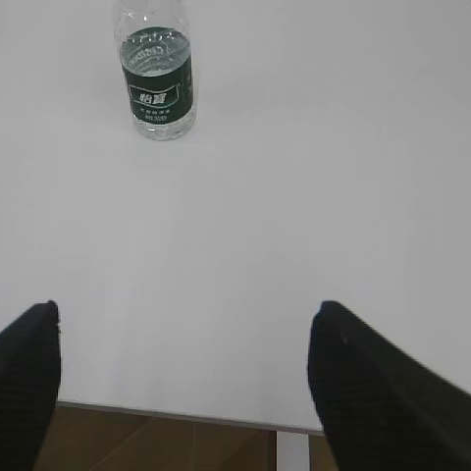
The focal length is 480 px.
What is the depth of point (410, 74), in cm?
47.6
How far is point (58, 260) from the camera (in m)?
0.375
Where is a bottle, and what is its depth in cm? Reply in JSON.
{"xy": [149, 26], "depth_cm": 35.6}
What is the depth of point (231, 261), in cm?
37.0
